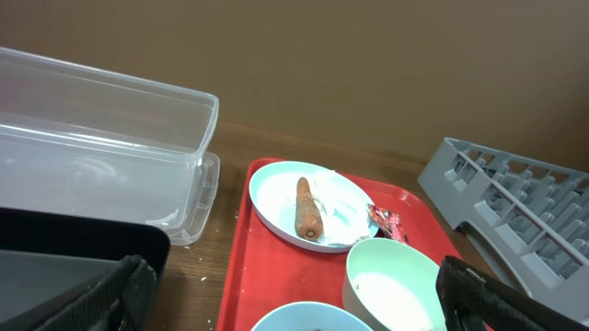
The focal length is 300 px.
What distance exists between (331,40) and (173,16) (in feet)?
0.907

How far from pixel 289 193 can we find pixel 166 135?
7.81 inches

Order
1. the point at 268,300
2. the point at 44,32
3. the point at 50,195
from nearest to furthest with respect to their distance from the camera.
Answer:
the point at 268,300, the point at 50,195, the point at 44,32

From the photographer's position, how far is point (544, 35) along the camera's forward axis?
0.571 metres

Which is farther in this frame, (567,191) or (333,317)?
(567,191)

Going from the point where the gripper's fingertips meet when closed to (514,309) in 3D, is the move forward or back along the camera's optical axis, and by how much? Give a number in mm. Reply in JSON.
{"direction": "back", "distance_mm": 33}

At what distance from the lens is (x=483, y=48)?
574 millimetres

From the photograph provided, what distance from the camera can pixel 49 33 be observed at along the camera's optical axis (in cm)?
49.9

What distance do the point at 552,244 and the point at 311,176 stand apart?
307mm

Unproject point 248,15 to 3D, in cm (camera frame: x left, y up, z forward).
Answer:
(8.1, 26.0, 51.0)

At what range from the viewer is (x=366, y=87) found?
593mm

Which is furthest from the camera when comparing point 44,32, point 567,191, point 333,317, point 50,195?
point 567,191

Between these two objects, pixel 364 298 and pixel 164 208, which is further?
pixel 164 208

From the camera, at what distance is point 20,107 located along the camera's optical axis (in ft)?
1.268

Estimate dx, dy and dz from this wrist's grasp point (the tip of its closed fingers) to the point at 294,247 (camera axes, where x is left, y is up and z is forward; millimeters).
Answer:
(1, -60, 250)

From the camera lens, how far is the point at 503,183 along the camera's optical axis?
23.99 inches

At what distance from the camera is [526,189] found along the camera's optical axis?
0.605 meters

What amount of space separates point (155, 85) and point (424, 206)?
442 mm

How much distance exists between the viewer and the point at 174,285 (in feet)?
0.874

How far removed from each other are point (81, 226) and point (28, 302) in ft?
0.202

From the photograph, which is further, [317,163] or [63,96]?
[317,163]

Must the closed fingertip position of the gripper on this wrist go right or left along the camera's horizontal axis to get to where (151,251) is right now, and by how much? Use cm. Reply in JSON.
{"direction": "left", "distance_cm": 12.7}

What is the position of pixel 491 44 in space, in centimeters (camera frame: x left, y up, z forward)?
(-37.8, 23.5, 57.1)

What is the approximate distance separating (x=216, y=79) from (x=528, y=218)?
0.531 metres

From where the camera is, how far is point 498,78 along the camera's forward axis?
1.994ft

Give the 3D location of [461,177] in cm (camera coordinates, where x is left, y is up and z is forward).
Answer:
(-27.2, -1.9, 49.0)

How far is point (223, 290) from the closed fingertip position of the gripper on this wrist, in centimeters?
21.0
